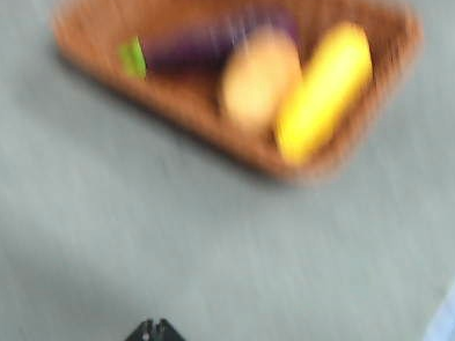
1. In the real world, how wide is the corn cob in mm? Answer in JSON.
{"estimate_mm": 49}
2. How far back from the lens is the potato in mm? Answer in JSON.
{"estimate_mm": 450}
